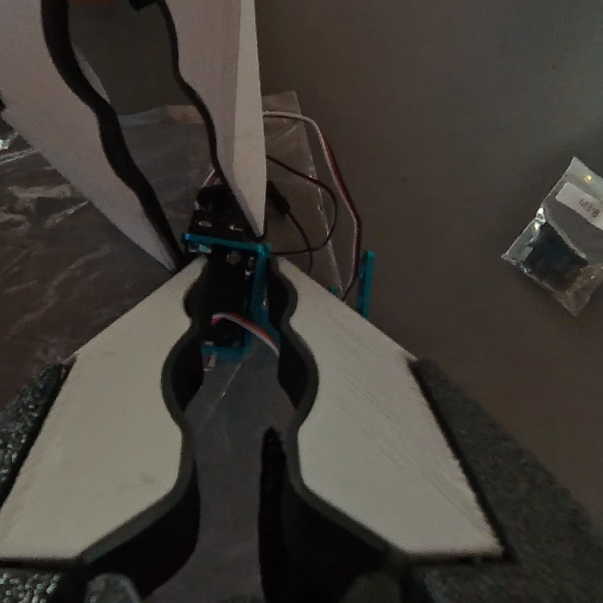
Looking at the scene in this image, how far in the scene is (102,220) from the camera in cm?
20.1

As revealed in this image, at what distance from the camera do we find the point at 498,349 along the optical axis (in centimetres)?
22.0

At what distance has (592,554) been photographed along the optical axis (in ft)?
0.219

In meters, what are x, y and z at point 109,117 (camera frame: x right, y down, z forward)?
(-0.055, -0.052, 0.139)

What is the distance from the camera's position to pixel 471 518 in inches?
2.74

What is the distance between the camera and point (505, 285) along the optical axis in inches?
8.91

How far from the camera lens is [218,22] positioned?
12.8 centimetres

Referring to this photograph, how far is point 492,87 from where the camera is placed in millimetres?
245

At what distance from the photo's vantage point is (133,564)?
65 millimetres

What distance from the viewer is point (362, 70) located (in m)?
0.235
